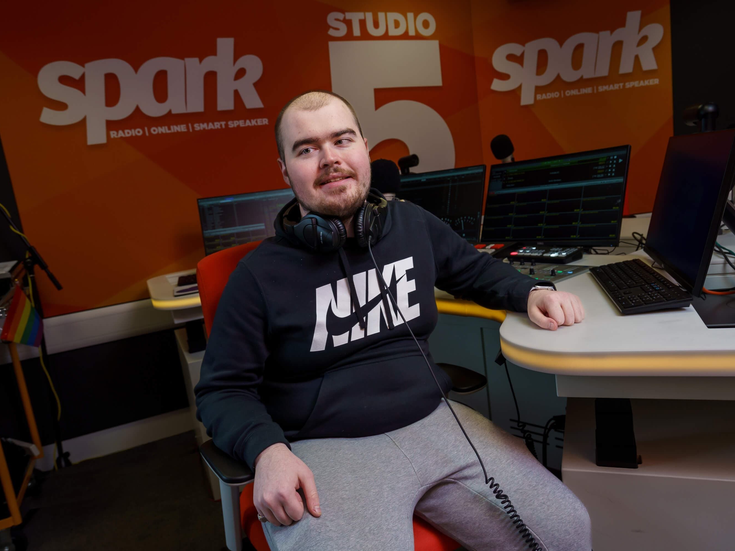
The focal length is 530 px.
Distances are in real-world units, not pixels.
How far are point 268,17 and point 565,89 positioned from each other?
6.99 feet

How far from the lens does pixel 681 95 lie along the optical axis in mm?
3716

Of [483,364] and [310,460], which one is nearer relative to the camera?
[310,460]

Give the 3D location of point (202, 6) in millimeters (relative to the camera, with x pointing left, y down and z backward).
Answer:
(886, -1448, -2867)

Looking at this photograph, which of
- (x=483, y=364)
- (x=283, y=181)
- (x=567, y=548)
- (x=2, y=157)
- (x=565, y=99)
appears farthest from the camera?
(x=565, y=99)

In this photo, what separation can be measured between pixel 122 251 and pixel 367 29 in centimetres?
203

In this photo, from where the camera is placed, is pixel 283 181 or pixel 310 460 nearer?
pixel 310 460

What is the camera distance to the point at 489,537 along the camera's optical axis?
3.48 feet

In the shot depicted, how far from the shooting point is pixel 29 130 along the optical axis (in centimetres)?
260

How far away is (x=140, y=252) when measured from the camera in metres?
2.86

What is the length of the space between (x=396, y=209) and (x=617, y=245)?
30.4 inches

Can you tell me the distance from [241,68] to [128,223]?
1.06 metres

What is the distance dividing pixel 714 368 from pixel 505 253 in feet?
3.39

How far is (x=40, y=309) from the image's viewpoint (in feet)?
8.91

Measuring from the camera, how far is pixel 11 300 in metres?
2.14

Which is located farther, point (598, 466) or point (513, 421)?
point (513, 421)

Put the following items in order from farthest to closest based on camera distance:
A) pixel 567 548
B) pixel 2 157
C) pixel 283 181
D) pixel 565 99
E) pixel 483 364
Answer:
1. pixel 565 99
2. pixel 283 181
3. pixel 2 157
4. pixel 483 364
5. pixel 567 548

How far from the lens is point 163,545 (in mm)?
2061

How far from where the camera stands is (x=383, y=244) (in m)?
1.33

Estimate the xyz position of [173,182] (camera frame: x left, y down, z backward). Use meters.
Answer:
(1.05, -0.51, -2.89)

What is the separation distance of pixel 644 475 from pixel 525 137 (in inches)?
125

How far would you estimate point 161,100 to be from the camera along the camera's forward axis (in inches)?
111

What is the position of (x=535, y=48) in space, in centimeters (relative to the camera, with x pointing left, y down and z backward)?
(-120, -162, -375)
